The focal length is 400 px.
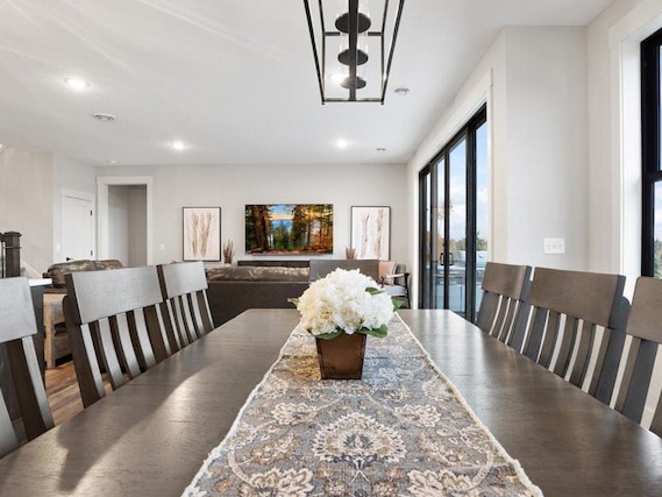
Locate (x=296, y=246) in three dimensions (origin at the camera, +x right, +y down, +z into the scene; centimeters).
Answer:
(-64, -4, 741)

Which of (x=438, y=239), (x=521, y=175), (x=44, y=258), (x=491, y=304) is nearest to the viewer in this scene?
(x=491, y=304)

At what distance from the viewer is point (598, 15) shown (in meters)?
2.59

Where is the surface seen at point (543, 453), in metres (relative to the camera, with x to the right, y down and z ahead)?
(0.34, 0.32, 0.63)

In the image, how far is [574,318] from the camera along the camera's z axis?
121 centimetres

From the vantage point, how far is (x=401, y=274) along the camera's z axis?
257 inches

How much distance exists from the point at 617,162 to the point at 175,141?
17.5 feet

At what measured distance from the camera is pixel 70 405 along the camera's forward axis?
2694mm

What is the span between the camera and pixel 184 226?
7.45 meters

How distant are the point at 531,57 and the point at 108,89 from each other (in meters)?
3.64

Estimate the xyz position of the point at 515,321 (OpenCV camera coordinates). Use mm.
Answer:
(721, 285, 1560)

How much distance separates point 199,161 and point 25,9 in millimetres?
4617

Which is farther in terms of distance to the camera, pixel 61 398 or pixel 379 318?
pixel 61 398

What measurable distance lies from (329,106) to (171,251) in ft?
15.2

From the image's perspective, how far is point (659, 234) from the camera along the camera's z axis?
230 cm

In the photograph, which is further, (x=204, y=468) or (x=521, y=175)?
(x=521, y=175)

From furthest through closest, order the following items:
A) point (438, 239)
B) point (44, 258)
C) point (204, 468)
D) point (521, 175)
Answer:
point (44, 258) > point (438, 239) > point (521, 175) > point (204, 468)

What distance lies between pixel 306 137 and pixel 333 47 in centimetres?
255

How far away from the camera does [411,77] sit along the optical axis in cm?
359

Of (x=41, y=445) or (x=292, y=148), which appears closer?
(x=41, y=445)

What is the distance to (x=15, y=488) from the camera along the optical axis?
0.54 meters

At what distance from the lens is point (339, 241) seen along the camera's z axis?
24.1 ft

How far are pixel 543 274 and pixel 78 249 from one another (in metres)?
7.62
